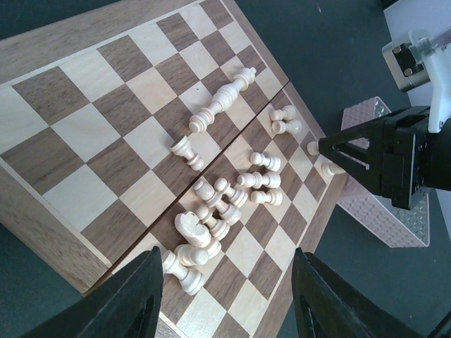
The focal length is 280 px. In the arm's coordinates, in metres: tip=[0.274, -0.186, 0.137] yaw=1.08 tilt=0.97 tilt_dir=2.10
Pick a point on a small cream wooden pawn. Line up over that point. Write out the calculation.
Small cream wooden pawn: pixel (237, 196)
Where the gripper would land: (129, 264)
Gap right in the picture ~ 0.075 m
Gap up in the picture ~ 0.053 m
Picture right, in the arm's axes = (cos(yaw), sin(yaw)) = (cos(1.08), sin(1.08)) = (0.471, 0.882)
Picture up, in the arm's axes = (-sin(yaw), cos(yaw)) = (-0.882, 0.471)
Move = gap right * picture right + gap up * picture up = 0.075 * (0.471, 0.882) + 0.053 * (-0.882, 0.471) = (-0.011, 0.091) m
New position = tip + move = (0.274, -0.186) + (-0.011, 0.091) = (0.263, -0.095) m
Length of the move = sqrt((-0.011)**2 + 0.091**2) = 0.092 m
Already lined up (within 0.02 m)? 0.092 >= 0.02, so no
